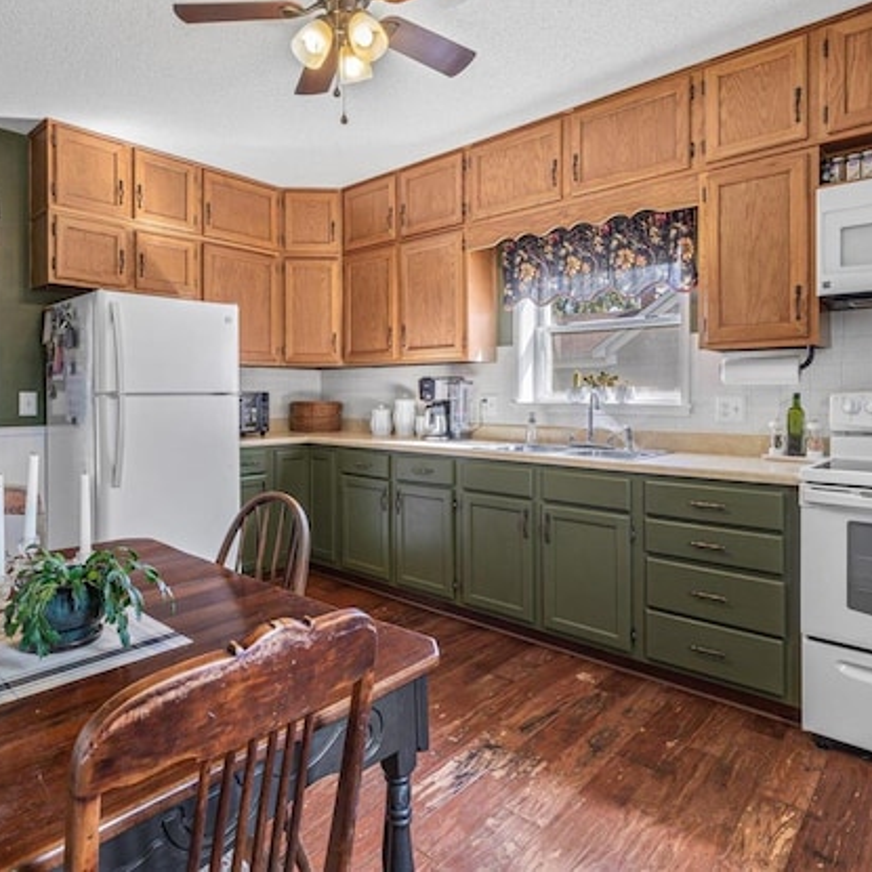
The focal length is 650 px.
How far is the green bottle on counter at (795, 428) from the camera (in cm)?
267.6
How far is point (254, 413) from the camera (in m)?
4.379
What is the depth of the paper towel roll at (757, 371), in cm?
274.0
